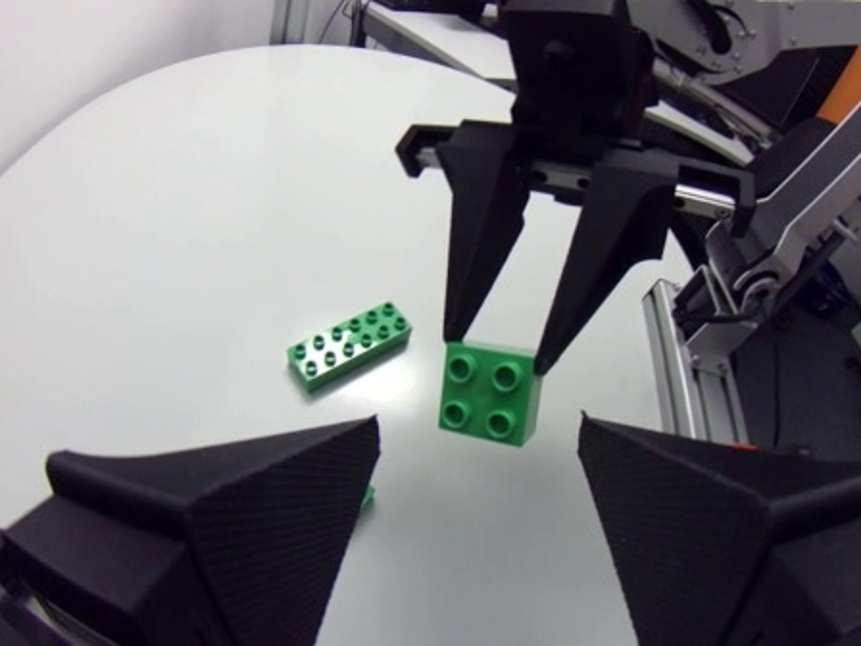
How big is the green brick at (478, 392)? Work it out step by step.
Physical size ≈ 3.2 cm
Edges: (442, 387), (537, 401)
Apparent size = sqrt((537 - 442)^2 + (401 - 387)^2) = 96 px
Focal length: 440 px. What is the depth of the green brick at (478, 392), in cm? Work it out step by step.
Distance from the camera = focal length * physical size / apparent size = 440 * 3.2 / 96 = 14.7 cm
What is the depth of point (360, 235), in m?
0.411
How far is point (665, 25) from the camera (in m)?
0.185
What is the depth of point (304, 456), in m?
0.078
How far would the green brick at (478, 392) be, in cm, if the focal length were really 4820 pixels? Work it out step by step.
Distance from the camera = focal length * physical size / apparent size = 4820 * 3.2 / 96 = 160.7 cm
